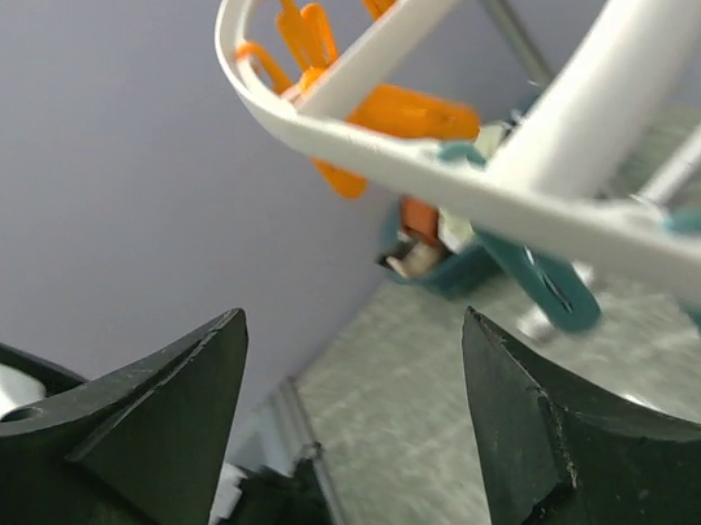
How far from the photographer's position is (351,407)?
78.6 cm

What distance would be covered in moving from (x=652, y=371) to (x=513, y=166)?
490mm

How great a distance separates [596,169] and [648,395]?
0.474 metres

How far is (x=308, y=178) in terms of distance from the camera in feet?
2.687

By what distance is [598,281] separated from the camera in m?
0.597

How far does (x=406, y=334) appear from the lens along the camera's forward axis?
0.792m

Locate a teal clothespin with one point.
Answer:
(545, 287)

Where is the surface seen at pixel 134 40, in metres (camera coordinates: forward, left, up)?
(0.671, 0.282, 0.290)

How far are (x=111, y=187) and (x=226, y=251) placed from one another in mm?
190

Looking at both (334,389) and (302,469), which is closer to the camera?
(302,469)

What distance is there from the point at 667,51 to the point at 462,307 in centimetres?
64.4

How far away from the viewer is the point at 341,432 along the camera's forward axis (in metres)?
0.770

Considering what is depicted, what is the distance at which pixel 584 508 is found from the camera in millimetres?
62

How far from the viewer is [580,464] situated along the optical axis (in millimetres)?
62

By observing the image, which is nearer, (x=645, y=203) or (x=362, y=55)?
(x=362, y=55)

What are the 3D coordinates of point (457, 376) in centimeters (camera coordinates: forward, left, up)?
(66.2, -13.9, -14.8)

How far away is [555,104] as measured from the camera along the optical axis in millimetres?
109

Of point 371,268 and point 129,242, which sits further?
point 371,268
